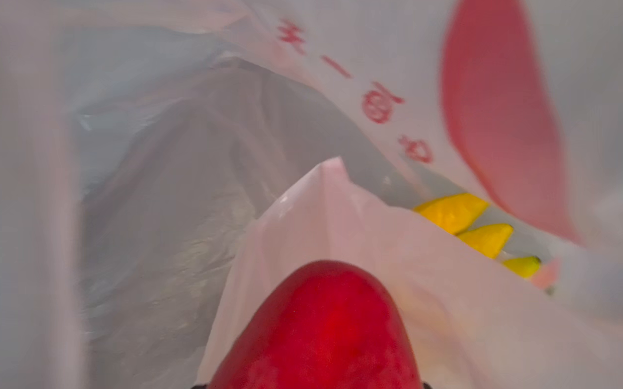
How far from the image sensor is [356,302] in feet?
0.250

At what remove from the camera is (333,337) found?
2.68 inches

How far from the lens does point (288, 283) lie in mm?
84

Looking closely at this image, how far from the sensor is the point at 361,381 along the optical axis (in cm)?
6.3

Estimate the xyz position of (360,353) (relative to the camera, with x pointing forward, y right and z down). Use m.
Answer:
(0.067, 0.010, 0.031)

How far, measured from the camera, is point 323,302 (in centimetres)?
7.4

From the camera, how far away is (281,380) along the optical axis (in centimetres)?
6.1

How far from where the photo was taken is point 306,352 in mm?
65

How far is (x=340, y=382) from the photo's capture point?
6.2cm

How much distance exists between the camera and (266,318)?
7.4 centimetres

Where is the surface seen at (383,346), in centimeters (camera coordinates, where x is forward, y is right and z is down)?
(7.1, 1.6, 3.1)
